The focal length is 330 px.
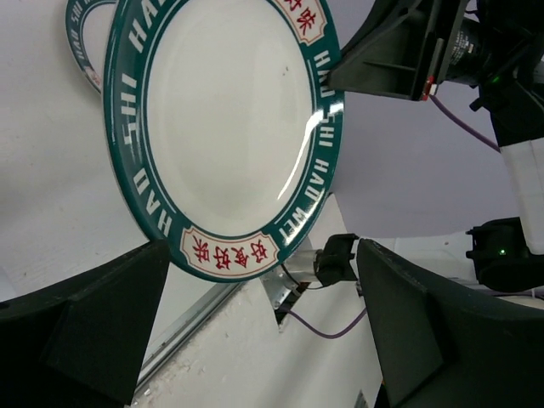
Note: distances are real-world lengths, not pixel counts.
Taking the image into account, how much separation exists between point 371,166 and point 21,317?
33.07 inches

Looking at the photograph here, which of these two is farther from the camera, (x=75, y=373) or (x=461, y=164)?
(x=461, y=164)

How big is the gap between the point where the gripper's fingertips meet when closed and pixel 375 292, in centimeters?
5.3

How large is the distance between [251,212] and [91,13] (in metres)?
0.397

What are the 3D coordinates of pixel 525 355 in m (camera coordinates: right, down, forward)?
(0.041, 0.024, 0.053)

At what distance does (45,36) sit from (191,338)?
1.421ft

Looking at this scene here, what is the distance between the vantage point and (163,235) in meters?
0.156

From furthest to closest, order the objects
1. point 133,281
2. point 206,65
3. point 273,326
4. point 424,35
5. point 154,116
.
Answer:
1. point 273,326
2. point 424,35
3. point 206,65
4. point 154,116
5. point 133,281

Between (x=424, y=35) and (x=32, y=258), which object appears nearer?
(x=424, y=35)

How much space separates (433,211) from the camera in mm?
812

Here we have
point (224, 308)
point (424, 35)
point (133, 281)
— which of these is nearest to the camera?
point (133, 281)

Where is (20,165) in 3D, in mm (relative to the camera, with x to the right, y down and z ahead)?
(-269, -46, 348)

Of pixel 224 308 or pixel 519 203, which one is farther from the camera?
pixel 224 308

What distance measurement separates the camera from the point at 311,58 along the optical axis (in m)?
0.241

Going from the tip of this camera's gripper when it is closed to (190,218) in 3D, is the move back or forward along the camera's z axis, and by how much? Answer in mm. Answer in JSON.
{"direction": "forward", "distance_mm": 32}

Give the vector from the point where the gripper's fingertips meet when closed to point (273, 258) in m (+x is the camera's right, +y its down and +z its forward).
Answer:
(0.005, 0.018, 0.079)

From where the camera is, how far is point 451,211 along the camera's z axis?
0.791 m

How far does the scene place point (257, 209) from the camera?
23.0 cm

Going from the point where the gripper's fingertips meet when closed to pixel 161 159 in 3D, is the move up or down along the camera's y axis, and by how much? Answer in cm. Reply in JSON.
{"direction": "up", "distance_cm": 4.1}

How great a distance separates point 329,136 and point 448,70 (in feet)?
0.430

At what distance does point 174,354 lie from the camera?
465mm

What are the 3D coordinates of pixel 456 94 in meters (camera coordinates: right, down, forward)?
(0.379, -0.236, 0.682)

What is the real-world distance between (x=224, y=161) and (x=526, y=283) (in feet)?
1.516

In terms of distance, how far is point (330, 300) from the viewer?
0.838 m

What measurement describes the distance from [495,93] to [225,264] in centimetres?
29.8

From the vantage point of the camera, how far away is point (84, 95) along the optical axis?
1.352 ft

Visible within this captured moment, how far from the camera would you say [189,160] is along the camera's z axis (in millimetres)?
182
